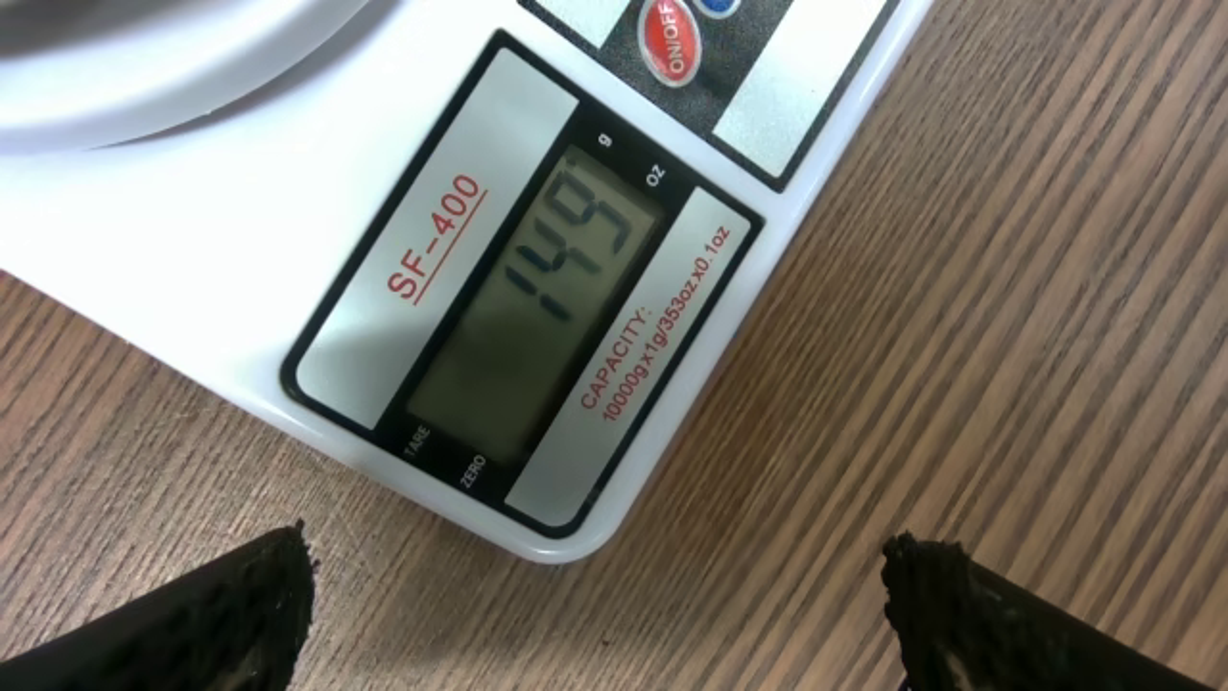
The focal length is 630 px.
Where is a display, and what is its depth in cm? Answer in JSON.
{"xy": [492, 382], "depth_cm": 10.4}
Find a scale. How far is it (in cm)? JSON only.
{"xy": [446, 248], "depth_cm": 10.1}
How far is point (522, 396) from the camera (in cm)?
10.5
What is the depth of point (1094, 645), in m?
0.064
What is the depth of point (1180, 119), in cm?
13.7
